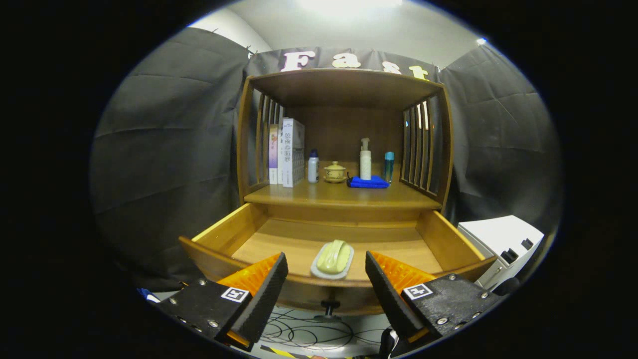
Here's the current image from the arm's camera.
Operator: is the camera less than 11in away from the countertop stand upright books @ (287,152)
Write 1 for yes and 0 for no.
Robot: 0
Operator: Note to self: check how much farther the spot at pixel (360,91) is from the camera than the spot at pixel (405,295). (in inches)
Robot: 14.7
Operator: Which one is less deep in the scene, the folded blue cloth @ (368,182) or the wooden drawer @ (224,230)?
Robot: wooden drawer
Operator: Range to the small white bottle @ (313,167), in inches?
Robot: 22.3
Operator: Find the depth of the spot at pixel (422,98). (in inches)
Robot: 15.3
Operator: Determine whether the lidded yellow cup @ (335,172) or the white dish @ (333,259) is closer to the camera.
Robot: white dish
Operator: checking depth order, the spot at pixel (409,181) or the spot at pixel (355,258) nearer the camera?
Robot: spot at pixel (355,258)
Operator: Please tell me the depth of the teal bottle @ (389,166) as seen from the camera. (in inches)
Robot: 22.5
